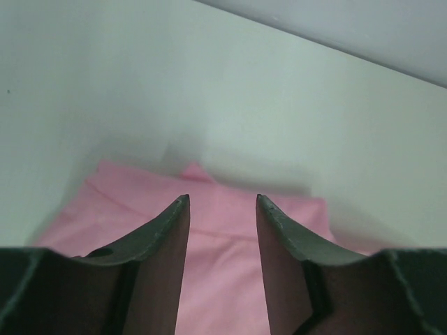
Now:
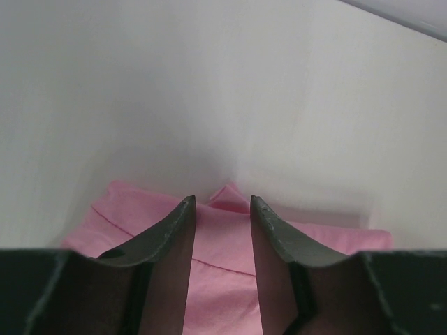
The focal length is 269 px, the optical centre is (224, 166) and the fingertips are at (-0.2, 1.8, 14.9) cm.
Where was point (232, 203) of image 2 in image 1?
[197, 176]
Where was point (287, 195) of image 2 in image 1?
[241, 171]
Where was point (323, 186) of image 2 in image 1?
[269, 164]
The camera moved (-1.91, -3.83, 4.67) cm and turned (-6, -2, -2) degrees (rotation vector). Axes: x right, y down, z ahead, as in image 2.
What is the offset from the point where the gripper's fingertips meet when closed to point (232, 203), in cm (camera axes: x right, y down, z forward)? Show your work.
Match in image 1: (197, 176)
Lens distortion: small
With the camera's turn undone = (197, 176) rotated by (6, 2, 2) degrees = (207, 147)
Parallax in y = 147 − 203 = -56 px
Pixels from centre = 147 − 166 = -19 px
Depth = (focal length × move down − pixels from centre × move ahead) / parallax = (269 × (-3.83) − (-19) × 4.67) / (-56) = (-1030.27 − (-88.73)) / (-56) = -941.54 / (-56) = 16.8 cm
Right of the camera = (x − centre x) × depth / focal length = (232 − 224) × 16.8 / 269 = 0.5 cm
Down from the camera = (y − centre y) × depth / focal length = (203 − 166) × 16.8 / 269 = 2.3 cm
From the fingertips = (right, down, depth) − fingertips = (0.5, 2.3, 16.8) − (-0.2, 1.8, 14.9) = (0.7, 0.5, 1.9) cm
Would the fingertips close on that exact spot? maybe
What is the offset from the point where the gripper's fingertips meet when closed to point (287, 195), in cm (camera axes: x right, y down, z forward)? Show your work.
Match in image 1: (241, 171)
Lens distortion: small
With the camera's turn undone = (241, 171) rotated by (6, 2, 2) degrees = (251, 144)
Parallax in y = 144 − 195 = -51 px
Pixels from centre = 144 − 166 = -22 px
Depth = (focal length × move down − pixels from centre × move ahead) / parallax = (269 × (-3.83) − (-22) × 4.67) / (-51) = (-1030.27 − (-102.74)) / (-51) = -927.53 / (-51) = 18.2 cm
Right of the camera = (x − centre x) × depth / focal length = (287 − 224) × 18.2 / 269 = 4.3 cm
Down from the camera = (y − centre y) × depth / focal length = (195 − 166) × 18.2 / 269 = 2.0 cm
From the fingertips = (right, down, depth) − fingertips = (4.3, 2.0, 18.2) − (-0.2, 1.8, 14.9) = (4.5, 0.2, 3.3) cm
Would the fingertips close on that exact spot? no
